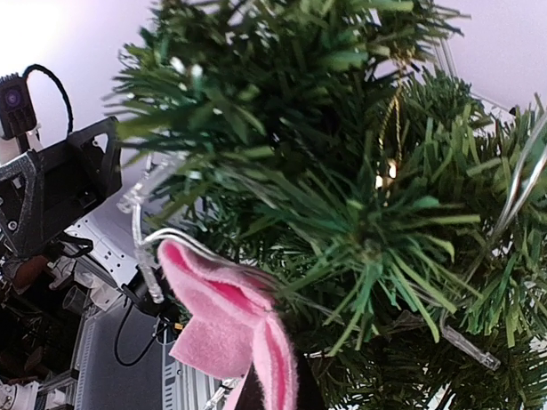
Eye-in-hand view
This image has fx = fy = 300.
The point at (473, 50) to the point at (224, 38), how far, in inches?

Approximately 25.9 inches.

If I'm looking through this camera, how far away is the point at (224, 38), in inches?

It's about 2.6 inches away.

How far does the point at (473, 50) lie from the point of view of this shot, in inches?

Maybe 18.9 inches.

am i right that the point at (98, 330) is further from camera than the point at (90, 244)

yes

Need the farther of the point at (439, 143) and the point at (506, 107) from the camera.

Probably the point at (506, 107).

